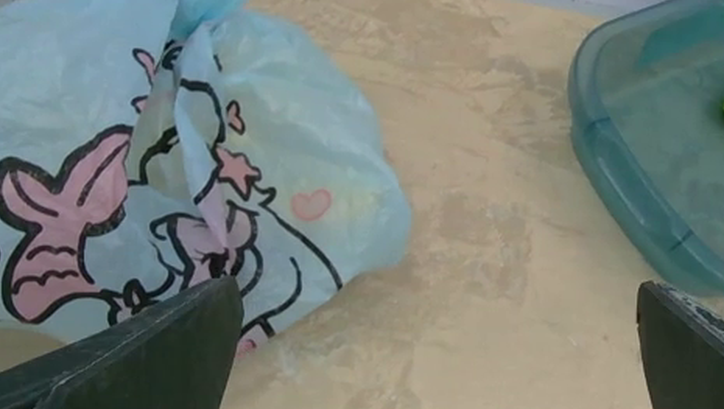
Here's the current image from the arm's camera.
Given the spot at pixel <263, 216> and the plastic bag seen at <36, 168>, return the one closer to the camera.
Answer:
plastic bag seen at <36, 168>
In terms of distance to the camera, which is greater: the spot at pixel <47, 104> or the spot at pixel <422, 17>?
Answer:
spot at pixel <422, 17>
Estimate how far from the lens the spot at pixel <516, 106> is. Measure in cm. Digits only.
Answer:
55.4
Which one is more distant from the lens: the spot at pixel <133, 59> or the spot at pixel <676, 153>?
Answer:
spot at pixel <676, 153>
